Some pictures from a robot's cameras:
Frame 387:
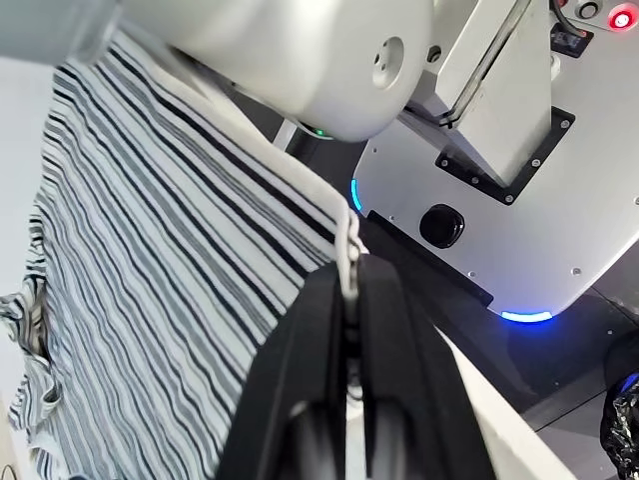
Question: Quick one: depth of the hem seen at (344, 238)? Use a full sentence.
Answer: From the viewpoint of this photo, the hem seen at (344, 238) is 86 mm away.

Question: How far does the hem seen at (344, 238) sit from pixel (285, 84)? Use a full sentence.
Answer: The distance from pixel (285, 84) to the hem seen at (344, 238) is 92 mm.

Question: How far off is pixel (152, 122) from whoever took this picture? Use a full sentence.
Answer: The distance between the lens and pixel (152, 122) is 160 mm.

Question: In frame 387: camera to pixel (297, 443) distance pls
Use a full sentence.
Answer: Pixel (297, 443) sits 54 mm from the camera.

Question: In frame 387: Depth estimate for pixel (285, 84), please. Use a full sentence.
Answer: The depth of pixel (285, 84) is 137 mm.

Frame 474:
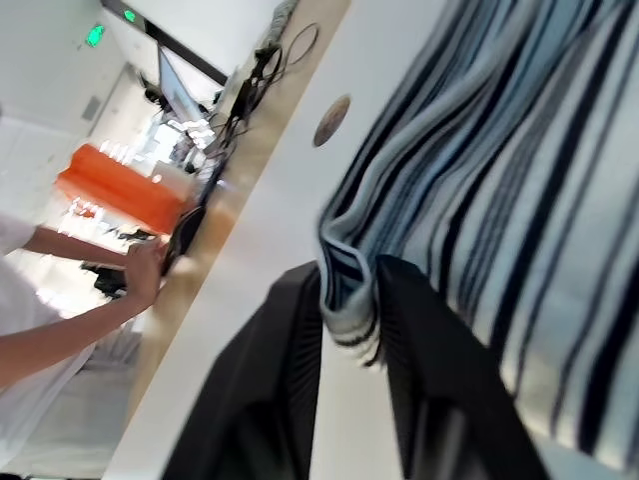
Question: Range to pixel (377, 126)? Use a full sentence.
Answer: As far as I can tell, pixel (377, 126) is 160 mm from the camera.

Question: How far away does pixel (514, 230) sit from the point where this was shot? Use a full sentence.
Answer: The depth of pixel (514, 230) is 92 mm.

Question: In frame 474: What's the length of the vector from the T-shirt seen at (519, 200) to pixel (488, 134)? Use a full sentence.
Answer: The distance separating the T-shirt seen at (519, 200) and pixel (488, 134) is roughly 40 mm.

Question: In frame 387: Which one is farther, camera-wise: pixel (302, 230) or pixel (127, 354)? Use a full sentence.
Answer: Out of pixel (302, 230) and pixel (127, 354), the one further from the camera is pixel (127, 354).

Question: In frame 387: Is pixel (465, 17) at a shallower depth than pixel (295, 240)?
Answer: No.

